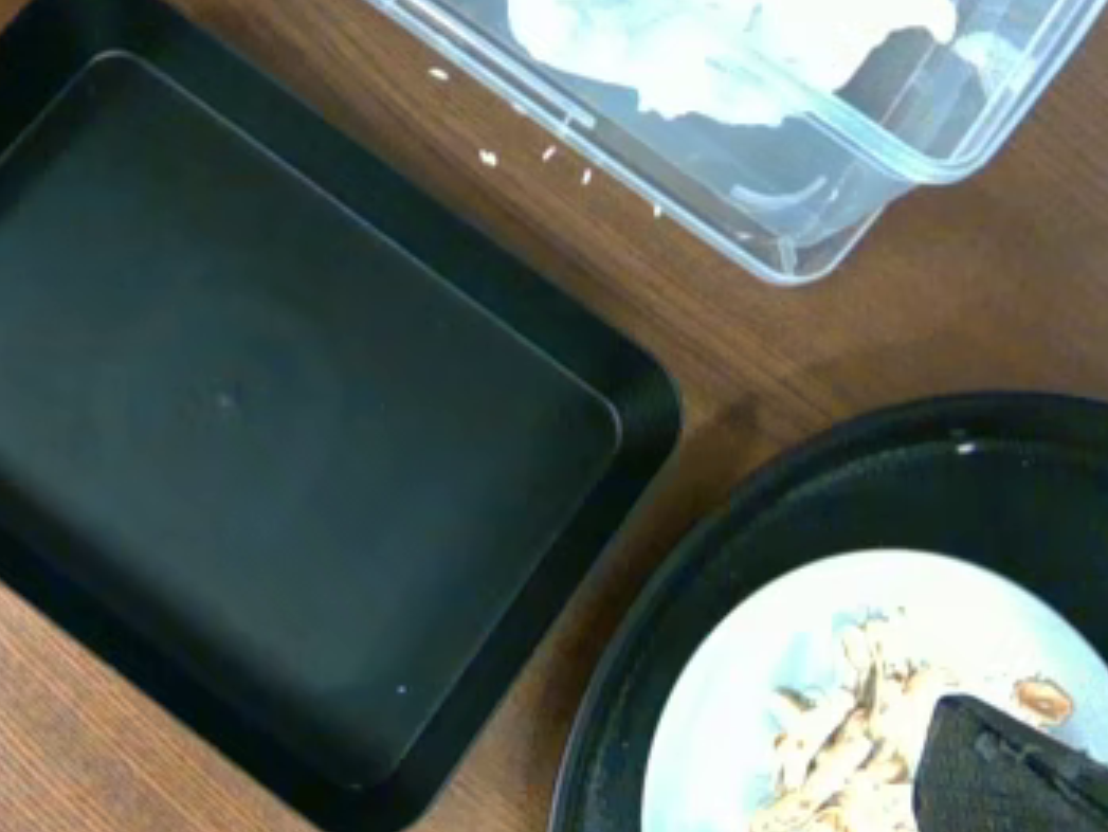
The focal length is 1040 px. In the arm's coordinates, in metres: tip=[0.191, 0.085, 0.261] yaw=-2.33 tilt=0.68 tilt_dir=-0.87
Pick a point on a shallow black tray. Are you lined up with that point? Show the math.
Shallow black tray: pixel (280, 436)
Going straight down, the gripper lands at: (352, 660)
Offset right in the picture ≈ -0.028 m
Offset up in the picture ≈ 0.079 m
Picture right, in the arm's axes = (cos(yaw), sin(yaw)) = (cos(-2.33), sin(-2.33)) = (-0.688, -0.725)
Picture up, in the arm's axes = (-sin(yaw), cos(yaw)) = (0.725, -0.688)
Move = offset right · picture right + offset up · picture up = -0.028 · (-0.688, -0.725) + 0.079 · (0.725, -0.688) = (0.077, -0.034) m
New position = tip + move = (0.191, 0.085) + (0.077, -0.034) = (0.268, 0.051) m
Length of the move = √(0.077² + (-0.034)²) = 0.084 m
Lined up (within 0.02 m)? 0.084 ≥ 0.02, so no
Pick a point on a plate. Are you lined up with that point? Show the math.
Plate: pixel (973, 627)
Going straight down, the gripper lands at: (352, 660)
Offset right in the picture ≈ 0.225 m
Offset up in the picture ≈ 0.013 m
Picture right, in the arm's axes = (cos(yaw), sin(yaw)) = (cos(-2.33), sin(-2.33)) = (-0.688, -0.725)
Picture up, in the arm's axes = (-sin(yaw), cos(yaw)) = (0.725, -0.688)
Move = offset right · picture right + offset up · picture up = 0.225 · (-0.688, -0.725) + 0.013 · (0.725, -0.688) = (-0.145, -0.172) m
New position = tip + move = (0.191, 0.085) + (-0.145, -0.172) = (0.046, -0.087) m
Length of the move = √((-0.145)² + (-0.172)²) = 0.225 m
Lined up (within 0.02 m)? 0.225 ≥ 0.02, so no
